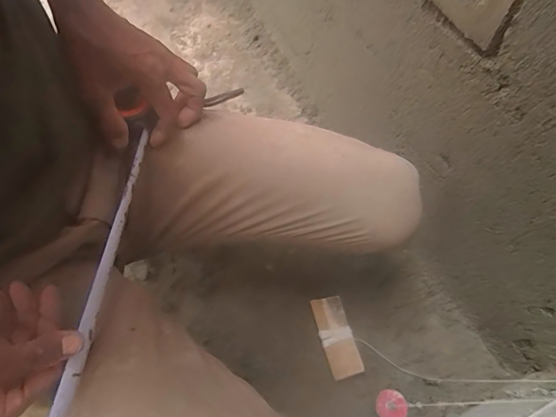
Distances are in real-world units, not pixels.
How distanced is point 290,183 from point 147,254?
0.689 ft

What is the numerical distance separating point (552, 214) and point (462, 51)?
0.20m

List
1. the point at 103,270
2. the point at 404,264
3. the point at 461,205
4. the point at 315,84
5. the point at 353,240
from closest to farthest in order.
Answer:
the point at 103,270
the point at 353,240
the point at 461,205
the point at 404,264
the point at 315,84

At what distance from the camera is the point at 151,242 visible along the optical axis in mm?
490

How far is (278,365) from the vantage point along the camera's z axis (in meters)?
0.63

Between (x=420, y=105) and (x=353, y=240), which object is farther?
(x=420, y=105)

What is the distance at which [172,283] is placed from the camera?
70.0 centimetres

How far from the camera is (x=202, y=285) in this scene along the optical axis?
2.284 feet

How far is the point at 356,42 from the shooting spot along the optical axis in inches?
25.19

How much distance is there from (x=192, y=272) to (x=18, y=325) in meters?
0.36

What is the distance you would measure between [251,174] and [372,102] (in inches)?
12.30

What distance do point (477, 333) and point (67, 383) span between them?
0.58 metres

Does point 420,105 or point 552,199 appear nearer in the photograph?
point 552,199

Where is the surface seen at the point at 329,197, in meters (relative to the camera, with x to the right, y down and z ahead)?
(0.057, -0.013, 0.439)

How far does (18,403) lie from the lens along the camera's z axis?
0.32m

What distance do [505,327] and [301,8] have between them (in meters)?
0.66

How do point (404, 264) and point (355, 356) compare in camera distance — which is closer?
point (355, 356)

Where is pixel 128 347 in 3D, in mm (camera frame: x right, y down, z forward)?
(-149, 138, 394)

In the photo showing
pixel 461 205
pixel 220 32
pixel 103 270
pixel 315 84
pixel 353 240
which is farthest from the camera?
pixel 220 32

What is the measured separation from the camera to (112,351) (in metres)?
0.38

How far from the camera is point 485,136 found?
0.46 meters

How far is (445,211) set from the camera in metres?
0.59

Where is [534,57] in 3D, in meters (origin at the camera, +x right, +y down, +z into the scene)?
(0.237, -0.140, 0.364)
